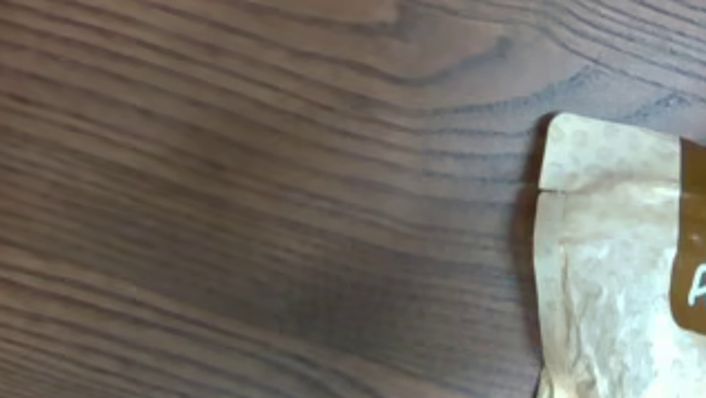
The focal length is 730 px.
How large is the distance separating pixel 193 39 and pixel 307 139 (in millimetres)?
51

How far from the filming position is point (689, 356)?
8.33 inches

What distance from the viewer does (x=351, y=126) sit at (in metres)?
0.254

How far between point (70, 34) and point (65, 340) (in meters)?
0.107

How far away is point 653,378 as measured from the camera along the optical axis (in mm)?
211

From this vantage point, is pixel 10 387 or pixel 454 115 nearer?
pixel 454 115

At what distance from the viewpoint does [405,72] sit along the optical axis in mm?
250

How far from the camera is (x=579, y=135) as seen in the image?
23.1 cm

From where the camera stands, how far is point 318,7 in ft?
0.826

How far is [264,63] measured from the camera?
0.836ft

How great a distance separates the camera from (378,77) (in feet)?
0.825

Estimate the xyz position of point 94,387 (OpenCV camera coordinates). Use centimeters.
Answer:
(-9.3, 6.9, 26.9)

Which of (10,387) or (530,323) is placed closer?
(530,323)

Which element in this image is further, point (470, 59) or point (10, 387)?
point (10, 387)

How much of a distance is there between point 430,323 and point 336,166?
2.53 inches

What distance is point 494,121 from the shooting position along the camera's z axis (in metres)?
0.249

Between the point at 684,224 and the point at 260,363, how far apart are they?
0.152 m

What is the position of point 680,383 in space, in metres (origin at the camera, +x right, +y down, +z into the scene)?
(0.100, 0.056, 0.211)

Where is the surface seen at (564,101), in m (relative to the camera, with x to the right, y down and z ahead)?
(0.073, -0.033, 0.246)

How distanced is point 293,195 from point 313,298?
3.7cm

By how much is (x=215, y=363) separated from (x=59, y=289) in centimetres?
6.1
